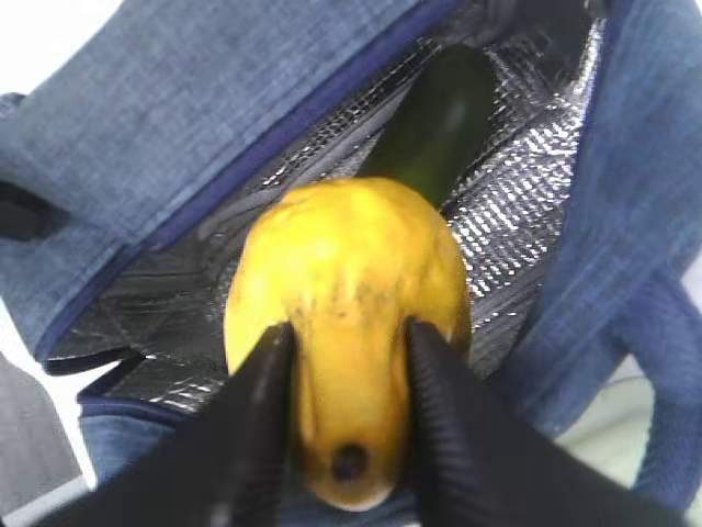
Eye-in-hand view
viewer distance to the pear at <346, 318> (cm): 10.6
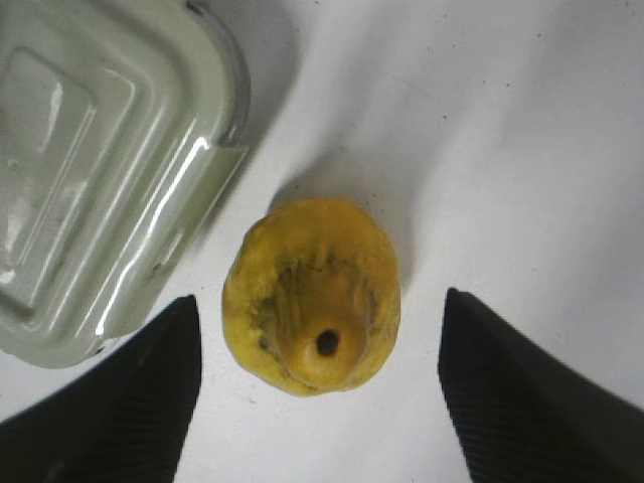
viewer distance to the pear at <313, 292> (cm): 13.7
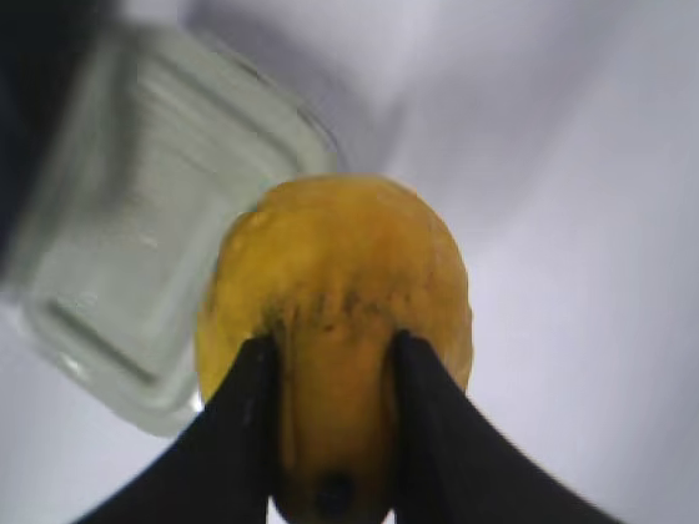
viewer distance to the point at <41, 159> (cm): 30.8
